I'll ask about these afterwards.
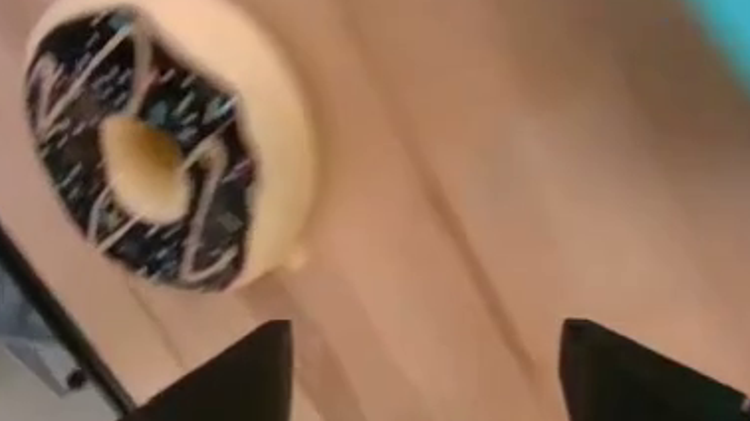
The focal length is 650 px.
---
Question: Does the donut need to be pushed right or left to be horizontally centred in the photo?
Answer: right

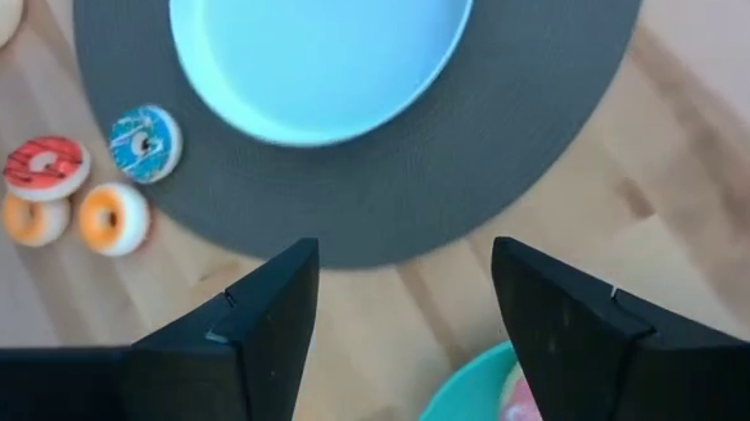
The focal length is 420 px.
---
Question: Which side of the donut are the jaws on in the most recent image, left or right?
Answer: right

